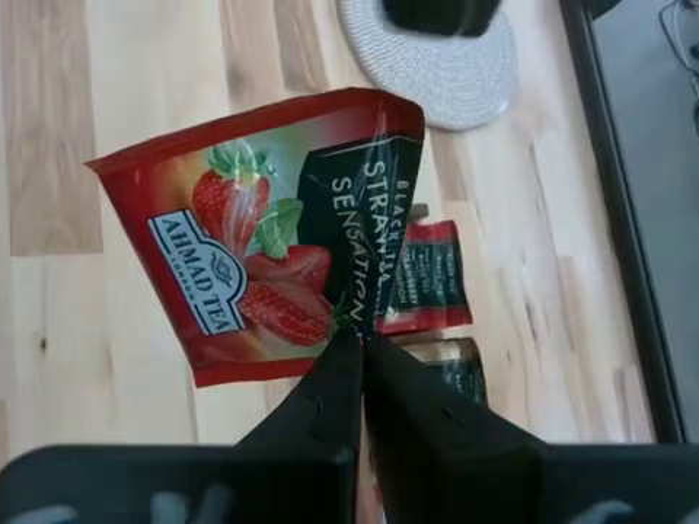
1. distance camera the surface at x=12, y=70
Use meters. Round it.
~0.26 meters
2. Looking at this photo, what's the depth of the red tea sachet at x=241, y=233? Use meters. Round it.
~0.10 meters
3. what is distance between the surface at x=672, y=175 and the red tea sachet at x=241, y=233
Use meters. Round it.
~2.71 meters
4. between the surface at x=191, y=35 and the surface at x=672, y=175 which is further from camera
the surface at x=672, y=175
